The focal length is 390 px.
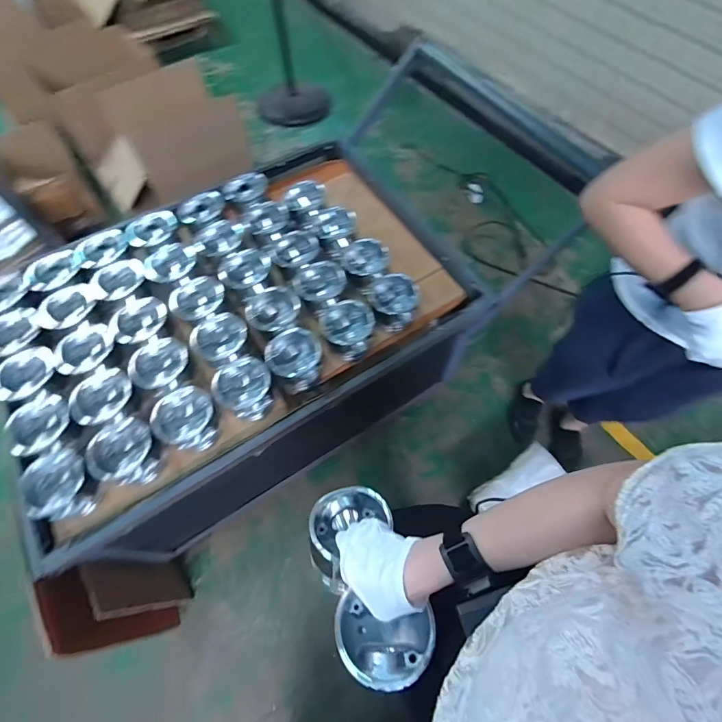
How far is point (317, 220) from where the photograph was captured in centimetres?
104.4

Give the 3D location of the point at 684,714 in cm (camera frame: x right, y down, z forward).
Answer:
(12.2, 13.4, 14.6)

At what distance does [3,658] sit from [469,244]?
2.321 metres

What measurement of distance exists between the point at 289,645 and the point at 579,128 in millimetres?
2871

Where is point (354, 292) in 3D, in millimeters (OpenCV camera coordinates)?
(-17, -178, 1010)

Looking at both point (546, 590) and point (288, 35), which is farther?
point (288, 35)

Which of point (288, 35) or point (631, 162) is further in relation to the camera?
point (288, 35)

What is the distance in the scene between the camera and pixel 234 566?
1300 mm

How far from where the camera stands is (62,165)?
70.64 inches

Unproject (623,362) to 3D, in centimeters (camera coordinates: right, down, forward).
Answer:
(56.8, 0.2, 83.6)

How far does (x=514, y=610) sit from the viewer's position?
330mm

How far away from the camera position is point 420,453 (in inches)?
58.37

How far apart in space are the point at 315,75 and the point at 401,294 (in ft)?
6.368

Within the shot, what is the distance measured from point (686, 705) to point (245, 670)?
1377 millimetres

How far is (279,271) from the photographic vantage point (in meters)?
0.995

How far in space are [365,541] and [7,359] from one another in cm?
87.4

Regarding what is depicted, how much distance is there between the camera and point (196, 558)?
4.318 feet

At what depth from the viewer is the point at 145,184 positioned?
1704 mm

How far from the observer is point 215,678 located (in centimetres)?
115.3

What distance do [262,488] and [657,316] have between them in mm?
1176

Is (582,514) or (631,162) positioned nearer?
(582,514)

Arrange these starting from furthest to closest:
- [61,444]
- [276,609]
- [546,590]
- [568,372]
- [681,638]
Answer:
[276,609] → [568,372] → [61,444] → [546,590] → [681,638]

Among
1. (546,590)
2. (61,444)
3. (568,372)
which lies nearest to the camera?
(546,590)
